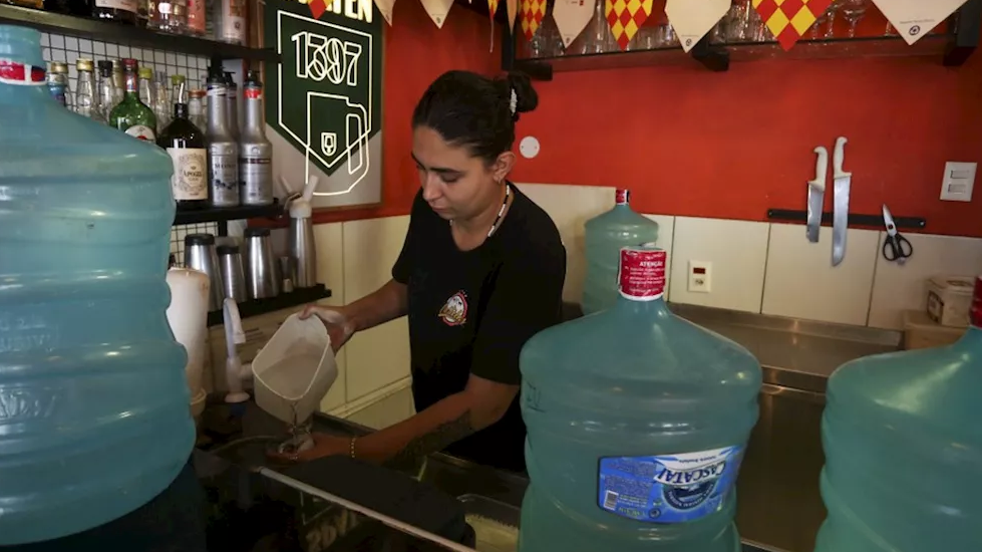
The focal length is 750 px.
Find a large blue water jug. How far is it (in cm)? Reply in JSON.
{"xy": [639, 454], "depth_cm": 79.9}
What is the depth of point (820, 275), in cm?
228.5
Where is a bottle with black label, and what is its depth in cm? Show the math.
Pixel: (222, 145)
Edges: (215, 66), (227, 206)
Size in the image = sqrt((227 - 215)^2 + (206 - 66)^2) = 141 px
Physical size: about 29.7 cm
Distance from the camera = focal length * physical size / size in the image = 750 * 29.7 / 141 = 158.0 cm
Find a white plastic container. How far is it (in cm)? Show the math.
Pixel: (295, 371)
Edges: (281, 420), (310, 317)
Size in the image = sqrt((310 - 281)^2 + (420 - 317)^2) = 107 px
Physical size: about 18.1 cm
Distance from the camera = focal length * physical size / size in the image = 750 * 18.1 / 107 = 126.9 cm
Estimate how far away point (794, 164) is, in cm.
233.0
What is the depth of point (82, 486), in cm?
80.3
